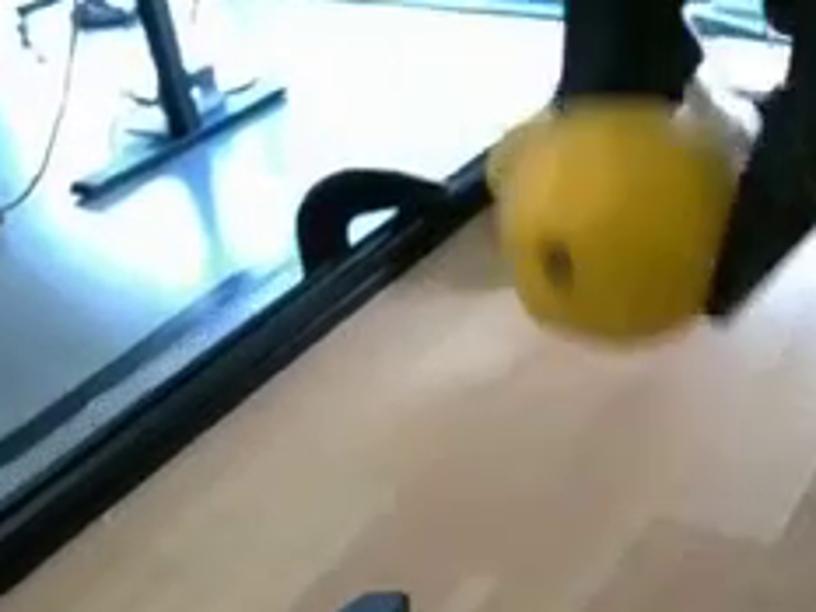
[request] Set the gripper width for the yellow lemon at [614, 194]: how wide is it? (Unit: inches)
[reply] Best guess: 1.8 inches.
